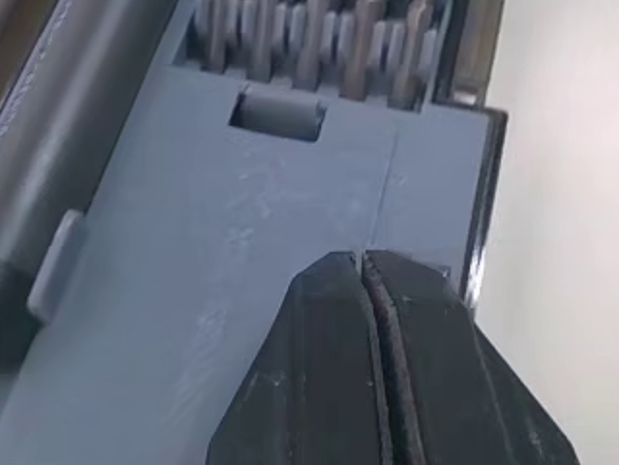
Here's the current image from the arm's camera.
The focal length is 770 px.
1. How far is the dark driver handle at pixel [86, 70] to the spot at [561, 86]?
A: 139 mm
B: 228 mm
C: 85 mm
C
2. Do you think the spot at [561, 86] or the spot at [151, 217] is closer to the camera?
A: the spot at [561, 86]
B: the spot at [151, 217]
B
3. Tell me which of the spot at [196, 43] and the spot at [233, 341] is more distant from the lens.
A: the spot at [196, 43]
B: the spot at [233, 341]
A
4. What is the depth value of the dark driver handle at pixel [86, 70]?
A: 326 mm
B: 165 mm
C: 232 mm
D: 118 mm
D
